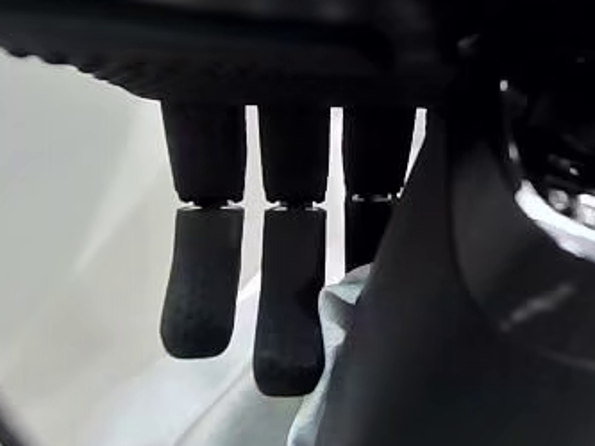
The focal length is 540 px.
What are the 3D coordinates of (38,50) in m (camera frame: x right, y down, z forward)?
(-0.032, -0.022, 0.071)

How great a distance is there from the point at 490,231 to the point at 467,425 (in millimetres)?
29

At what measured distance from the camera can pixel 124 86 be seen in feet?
0.290

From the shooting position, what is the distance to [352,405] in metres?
0.088

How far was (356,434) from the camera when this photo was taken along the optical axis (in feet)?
0.288

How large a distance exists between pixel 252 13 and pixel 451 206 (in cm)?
3.2

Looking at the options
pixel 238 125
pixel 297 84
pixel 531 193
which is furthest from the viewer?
pixel 238 125

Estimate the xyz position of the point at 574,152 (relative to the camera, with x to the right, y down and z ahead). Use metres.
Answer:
(0.035, -0.009, 0.064)

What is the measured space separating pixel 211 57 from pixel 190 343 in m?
0.083

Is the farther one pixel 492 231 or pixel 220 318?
pixel 220 318

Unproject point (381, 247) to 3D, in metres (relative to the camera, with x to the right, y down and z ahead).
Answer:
(0.012, 0.003, 0.078)

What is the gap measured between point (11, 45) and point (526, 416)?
7.8 cm

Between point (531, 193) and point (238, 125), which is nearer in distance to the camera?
point (531, 193)

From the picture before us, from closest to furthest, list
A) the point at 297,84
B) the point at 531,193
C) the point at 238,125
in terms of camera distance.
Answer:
1. the point at 531,193
2. the point at 297,84
3. the point at 238,125

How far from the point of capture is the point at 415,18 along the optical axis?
0.059 metres

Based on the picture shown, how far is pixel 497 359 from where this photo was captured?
63mm

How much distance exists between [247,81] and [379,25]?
0.089 feet

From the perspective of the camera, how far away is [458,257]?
0.061 m

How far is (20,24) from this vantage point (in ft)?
0.214

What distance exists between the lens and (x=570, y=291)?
5.6 cm

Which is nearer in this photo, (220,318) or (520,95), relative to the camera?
(520,95)

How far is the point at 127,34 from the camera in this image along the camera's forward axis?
66 millimetres

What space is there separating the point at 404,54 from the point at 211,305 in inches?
3.52
